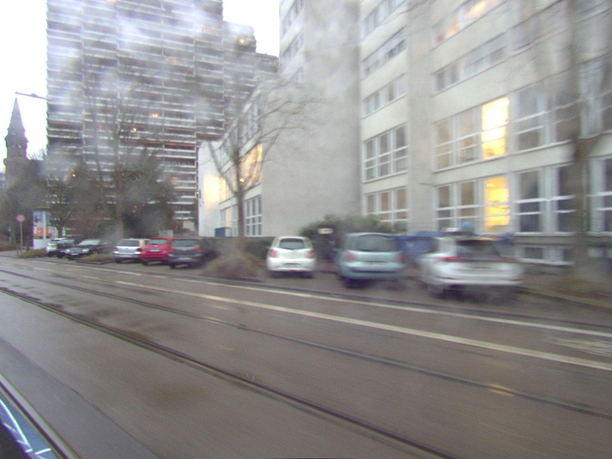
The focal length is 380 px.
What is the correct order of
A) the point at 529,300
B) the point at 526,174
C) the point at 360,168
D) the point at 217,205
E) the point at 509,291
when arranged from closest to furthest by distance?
the point at 509,291, the point at 529,300, the point at 526,174, the point at 360,168, the point at 217,205

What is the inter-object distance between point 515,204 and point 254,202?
20.0 metres

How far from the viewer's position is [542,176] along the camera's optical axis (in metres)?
16.4

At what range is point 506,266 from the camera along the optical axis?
8036mm

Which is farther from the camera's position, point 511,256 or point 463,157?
point 463,157

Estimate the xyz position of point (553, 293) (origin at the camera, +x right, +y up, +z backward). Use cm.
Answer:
(568, -143, -864)

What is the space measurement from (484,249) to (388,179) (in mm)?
16613

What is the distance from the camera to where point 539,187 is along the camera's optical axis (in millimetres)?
18321

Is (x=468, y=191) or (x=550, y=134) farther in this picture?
(x=468, y=191)

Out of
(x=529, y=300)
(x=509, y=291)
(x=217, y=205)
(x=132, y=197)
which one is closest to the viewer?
(x=509, y=291)

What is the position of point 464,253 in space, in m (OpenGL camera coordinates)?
(3.45, -0.50, -8.23)

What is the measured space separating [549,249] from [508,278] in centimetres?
1052

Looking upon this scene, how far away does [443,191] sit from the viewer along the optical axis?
2304cm

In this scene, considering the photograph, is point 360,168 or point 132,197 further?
point 132,197

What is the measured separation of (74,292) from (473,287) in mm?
10428

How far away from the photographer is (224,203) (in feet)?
132

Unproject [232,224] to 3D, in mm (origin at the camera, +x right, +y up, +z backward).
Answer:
(-6956, 463, -36457)

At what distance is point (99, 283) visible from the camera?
514 inches

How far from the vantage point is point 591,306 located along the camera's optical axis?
745 centimetres

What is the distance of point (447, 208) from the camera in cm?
2182

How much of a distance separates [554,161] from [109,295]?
56.2ft

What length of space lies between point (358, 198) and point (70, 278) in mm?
19678

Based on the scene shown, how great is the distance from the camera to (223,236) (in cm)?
3157
